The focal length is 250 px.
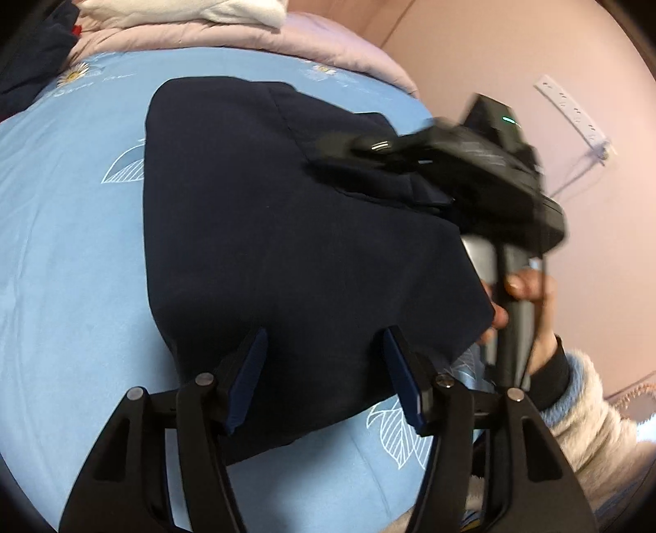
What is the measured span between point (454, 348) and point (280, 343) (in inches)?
3.89

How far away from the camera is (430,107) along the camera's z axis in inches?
42.26

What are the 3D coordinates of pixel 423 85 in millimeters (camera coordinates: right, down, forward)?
(527, -1014, 1053)

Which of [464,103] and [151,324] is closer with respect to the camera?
[151,324]

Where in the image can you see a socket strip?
(570, 110)

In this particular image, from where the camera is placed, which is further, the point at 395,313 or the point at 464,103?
the point at 464,103

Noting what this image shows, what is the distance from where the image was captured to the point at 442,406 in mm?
63

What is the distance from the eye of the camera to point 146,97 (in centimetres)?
21.3

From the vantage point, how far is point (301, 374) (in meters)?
0.109

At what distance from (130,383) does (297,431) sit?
9.6 centimetres

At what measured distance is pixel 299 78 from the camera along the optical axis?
407 mm

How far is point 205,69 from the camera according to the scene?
30.5 centimetres

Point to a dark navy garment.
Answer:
(286, 226)

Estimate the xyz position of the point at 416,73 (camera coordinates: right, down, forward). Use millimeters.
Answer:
(491, -1082, 1022)

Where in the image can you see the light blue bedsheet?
(61, 245)

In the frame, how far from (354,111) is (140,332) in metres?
0.464

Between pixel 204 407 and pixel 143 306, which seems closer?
pixel 204 407

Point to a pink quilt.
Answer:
(245, 37)

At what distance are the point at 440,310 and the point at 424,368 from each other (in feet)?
0.207

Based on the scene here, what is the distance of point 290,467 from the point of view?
10.8cm

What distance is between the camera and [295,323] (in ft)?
0.382
